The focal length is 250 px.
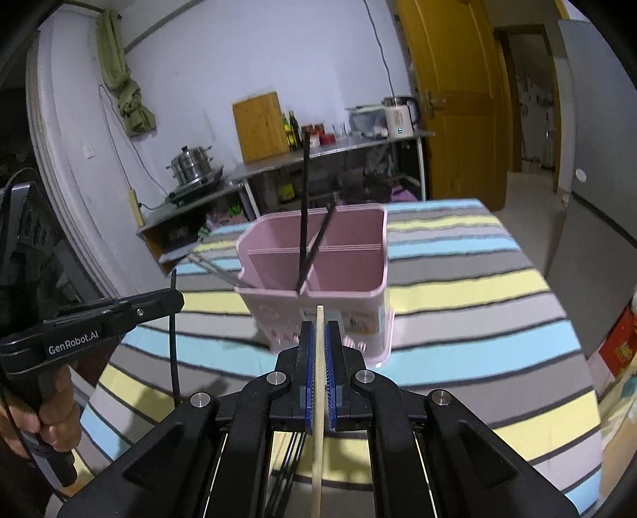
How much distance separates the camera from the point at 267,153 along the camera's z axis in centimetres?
146.6

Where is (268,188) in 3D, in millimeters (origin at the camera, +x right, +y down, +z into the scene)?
(-313, -515, 1516)

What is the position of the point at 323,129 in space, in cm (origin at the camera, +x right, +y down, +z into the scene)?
(4.2, -92.5, 145.8)

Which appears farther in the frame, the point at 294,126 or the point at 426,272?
the point at 294,126

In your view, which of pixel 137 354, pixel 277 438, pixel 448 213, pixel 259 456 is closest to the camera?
pixel 259 456

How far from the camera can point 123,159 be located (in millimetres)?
1082

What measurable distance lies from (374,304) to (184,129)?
1.779 m

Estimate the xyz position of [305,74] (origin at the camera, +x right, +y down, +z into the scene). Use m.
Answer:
(-0.076, -1.271, 1.249)

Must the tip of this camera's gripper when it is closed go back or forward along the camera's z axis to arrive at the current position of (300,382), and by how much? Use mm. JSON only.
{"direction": "back", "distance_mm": 53}

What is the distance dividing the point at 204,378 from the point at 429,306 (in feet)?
1.008

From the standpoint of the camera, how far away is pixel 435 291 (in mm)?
300

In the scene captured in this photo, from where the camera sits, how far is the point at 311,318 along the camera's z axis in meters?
0.222

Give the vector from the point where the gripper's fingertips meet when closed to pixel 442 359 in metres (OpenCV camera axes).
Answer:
(0.132, 0.061, 0.094)

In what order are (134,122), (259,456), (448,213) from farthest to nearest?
(134,122), (448,213), (259,456)

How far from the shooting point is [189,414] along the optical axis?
58 millimetres

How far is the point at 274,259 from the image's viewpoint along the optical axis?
0.250 metres

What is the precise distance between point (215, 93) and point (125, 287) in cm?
133.9

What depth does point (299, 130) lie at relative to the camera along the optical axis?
1.435m

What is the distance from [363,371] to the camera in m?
0.080

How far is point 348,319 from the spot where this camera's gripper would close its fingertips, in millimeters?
84

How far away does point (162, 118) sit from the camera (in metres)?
1.228

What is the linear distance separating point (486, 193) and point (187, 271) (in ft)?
6.641

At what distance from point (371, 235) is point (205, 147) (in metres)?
1.642

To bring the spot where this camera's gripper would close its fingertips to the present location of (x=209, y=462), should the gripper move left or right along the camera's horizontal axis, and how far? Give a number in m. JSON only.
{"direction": "left", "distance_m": 0.032}

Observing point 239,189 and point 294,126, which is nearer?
point 239,189

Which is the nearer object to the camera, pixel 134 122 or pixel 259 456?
pixel 259 456

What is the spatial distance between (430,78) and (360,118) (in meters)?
0.548
